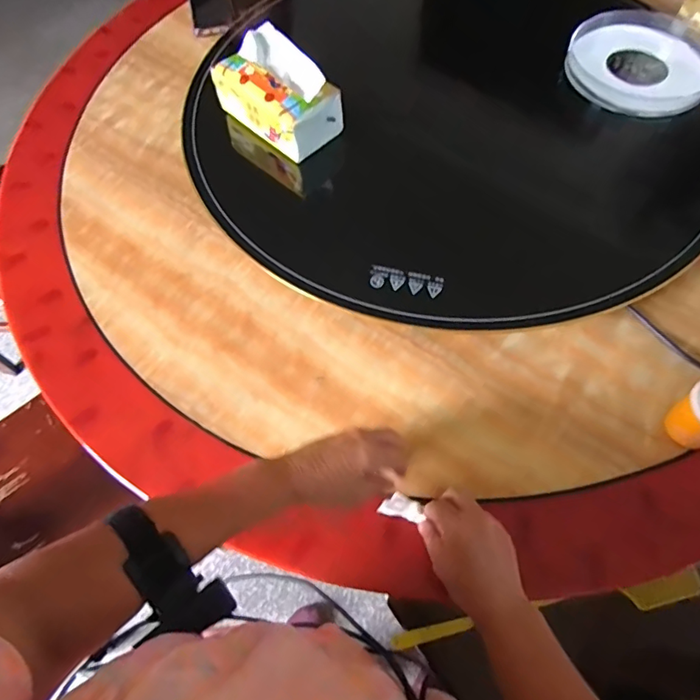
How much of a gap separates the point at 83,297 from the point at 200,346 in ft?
0.554

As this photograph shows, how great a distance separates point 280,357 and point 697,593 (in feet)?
2.337

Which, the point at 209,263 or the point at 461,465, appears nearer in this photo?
the point at 461,465

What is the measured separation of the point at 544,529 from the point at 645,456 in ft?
0.443

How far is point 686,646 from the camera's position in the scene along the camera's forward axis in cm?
71.9

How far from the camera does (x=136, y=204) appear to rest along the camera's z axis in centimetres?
67.7

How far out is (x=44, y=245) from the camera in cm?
64.9

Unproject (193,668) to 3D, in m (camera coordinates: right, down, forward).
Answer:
(-0.081, 0.165, 0.250)

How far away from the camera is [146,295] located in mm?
619

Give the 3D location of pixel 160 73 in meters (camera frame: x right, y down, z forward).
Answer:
(-0.306, -0.446, 0.782)

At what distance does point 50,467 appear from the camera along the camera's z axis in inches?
34.03

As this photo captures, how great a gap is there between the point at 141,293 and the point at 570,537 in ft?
1.851

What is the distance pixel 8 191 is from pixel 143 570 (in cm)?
60.9

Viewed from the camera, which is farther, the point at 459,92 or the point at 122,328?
the point at 459,92

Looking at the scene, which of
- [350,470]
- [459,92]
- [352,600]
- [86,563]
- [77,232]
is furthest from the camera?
[352,600]

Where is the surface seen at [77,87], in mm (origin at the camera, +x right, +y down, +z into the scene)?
(-441, -425, 785)

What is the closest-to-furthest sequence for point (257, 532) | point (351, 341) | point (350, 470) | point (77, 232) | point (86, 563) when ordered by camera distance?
1. point (86, 563)
2. point (350, 470)
3. point (257, 532)
4. point (351, 341)
5. point (77, 232)

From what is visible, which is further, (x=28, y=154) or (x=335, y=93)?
(x=28, y=154)

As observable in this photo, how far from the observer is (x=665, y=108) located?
26.02 inches

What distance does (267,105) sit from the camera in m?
0.605

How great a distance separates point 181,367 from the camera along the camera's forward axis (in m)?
0.567

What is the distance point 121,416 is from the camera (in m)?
0.538

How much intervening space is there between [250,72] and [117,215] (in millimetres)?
264
